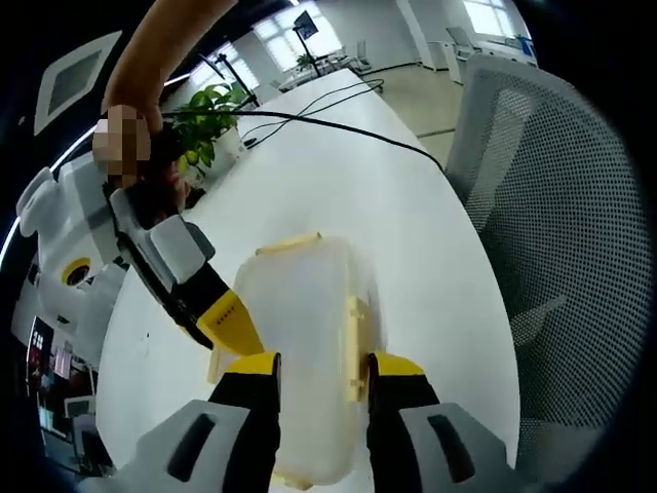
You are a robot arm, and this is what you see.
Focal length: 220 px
- camera depth of the potted plant at column 200, row 128: 498 mm
- distance between the potted plant at column 200, row 128 and point column 295, row 73: 3377 mm
- depth reading for the white table at column 339, row 185: 320 mm
- depth reading for point column 457, row 388: 121 mm
